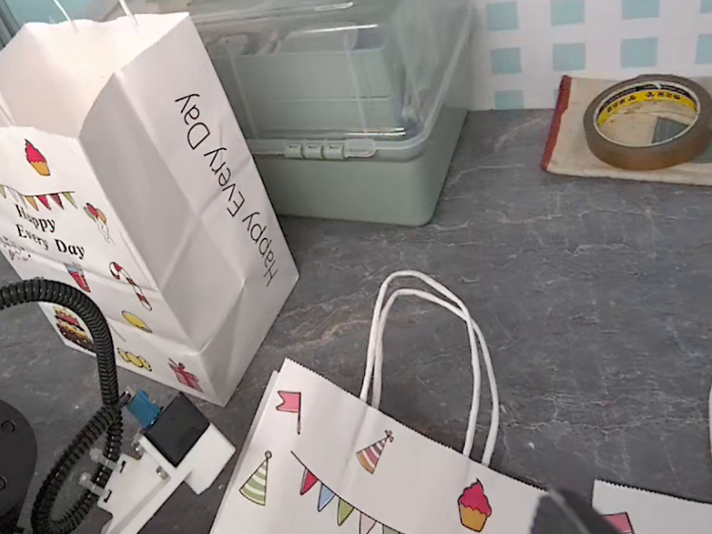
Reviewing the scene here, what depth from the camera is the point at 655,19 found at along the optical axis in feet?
2.155

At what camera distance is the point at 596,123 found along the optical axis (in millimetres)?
649

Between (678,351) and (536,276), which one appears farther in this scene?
(536,276)

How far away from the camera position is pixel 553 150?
2.173 feet

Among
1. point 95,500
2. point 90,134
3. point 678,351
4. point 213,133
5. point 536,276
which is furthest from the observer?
point 536,276

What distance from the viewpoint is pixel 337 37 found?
1.651ft

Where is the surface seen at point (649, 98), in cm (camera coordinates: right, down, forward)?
(27.1, -15.6, 66.7)

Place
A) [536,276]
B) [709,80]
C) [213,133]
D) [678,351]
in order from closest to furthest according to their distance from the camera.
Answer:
[213,133], [678,351], [536,276], [709,80]

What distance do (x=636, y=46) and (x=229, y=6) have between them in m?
0.403

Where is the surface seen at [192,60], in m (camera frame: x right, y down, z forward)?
(-0.120, -0.143, 0.443)

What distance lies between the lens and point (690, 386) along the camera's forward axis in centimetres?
49.2

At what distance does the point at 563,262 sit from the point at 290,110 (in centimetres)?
25.9

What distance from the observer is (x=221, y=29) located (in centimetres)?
54.7

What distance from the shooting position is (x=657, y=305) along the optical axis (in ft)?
1.764

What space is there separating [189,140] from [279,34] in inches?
5.08

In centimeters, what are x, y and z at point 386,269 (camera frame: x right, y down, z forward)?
(2.2, -0.1, 61.0)

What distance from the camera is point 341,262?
2.063ft

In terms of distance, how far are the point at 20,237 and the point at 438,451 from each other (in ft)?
1.185

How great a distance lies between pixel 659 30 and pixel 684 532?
0.438 m

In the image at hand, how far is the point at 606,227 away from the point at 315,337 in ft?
0.858

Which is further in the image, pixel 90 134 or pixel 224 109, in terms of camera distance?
pixel 224 109

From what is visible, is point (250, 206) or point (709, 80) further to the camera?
point (709, 80)

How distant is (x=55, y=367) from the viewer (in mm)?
613
